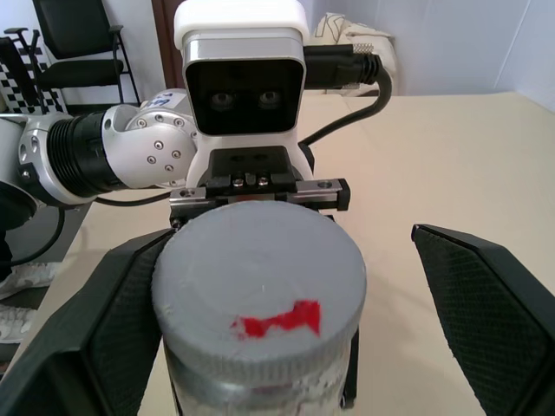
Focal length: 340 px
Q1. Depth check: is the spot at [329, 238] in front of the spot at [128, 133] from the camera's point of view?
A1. yes

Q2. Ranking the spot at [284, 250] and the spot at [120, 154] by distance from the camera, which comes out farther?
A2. the spot at [120, 154]

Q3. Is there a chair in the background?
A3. Yes, there is.

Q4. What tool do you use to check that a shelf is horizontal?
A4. A spirit level.

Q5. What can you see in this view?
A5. I can see a container with a grey lid, black gripper fingers, a white and black robot arm with a camera-like head, a table, cables and a black chair.

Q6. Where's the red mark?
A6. The red mark is on top of the grey lid.

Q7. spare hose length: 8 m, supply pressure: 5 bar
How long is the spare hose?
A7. The spare hose is 8 m long.

